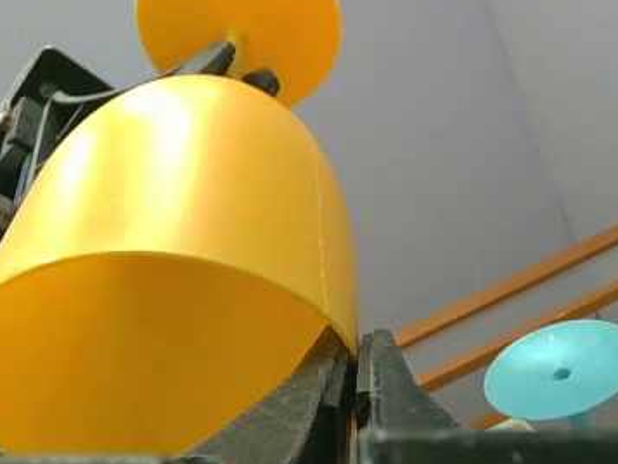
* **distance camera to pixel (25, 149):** 268 millimetres
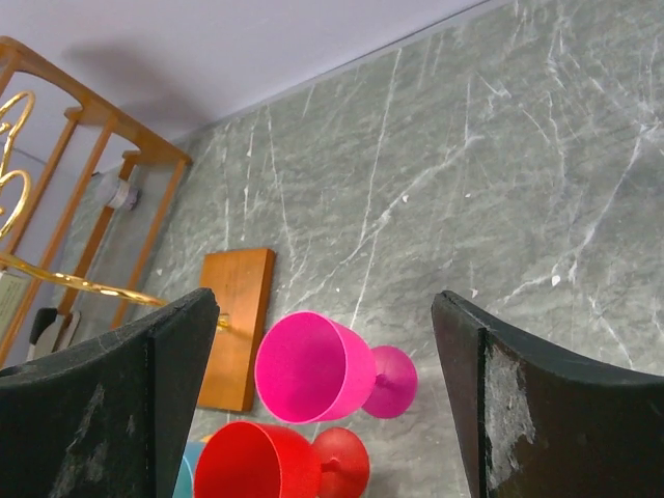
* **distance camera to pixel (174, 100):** 745 millimetres
